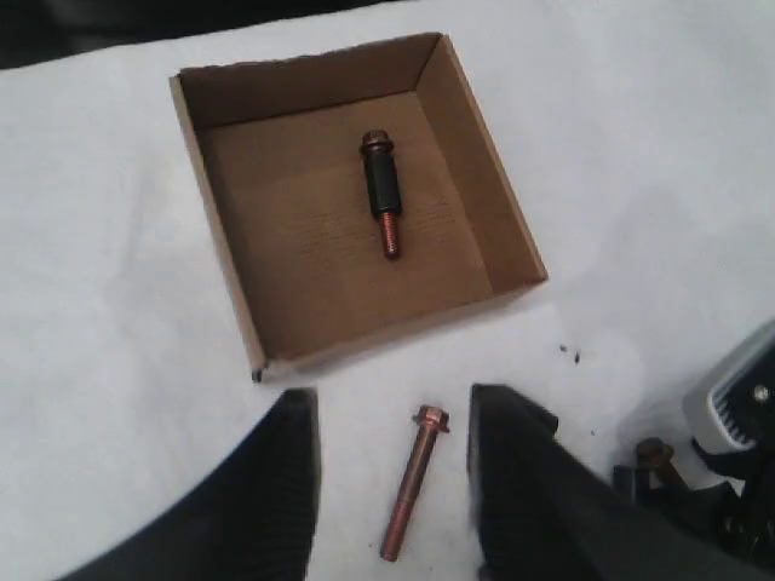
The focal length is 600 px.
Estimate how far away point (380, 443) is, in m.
0.306
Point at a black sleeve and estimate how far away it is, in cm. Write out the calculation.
Location: (382, 195)
Edge pixels: (367, 185), (397, 181)
Size in the image = sqrt((397 - 367)^2 + (185 - 181)^2) = 30 px
Actual size ≈ 1.7 cm
Depth = focal length * actual size / size in the image = 600 * 1.7 / 30 = 34.0 cm
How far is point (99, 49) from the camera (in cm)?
34.0
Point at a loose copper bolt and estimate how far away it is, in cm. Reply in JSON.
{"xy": [412, 485], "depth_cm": 29.5}
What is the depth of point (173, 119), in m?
0.336
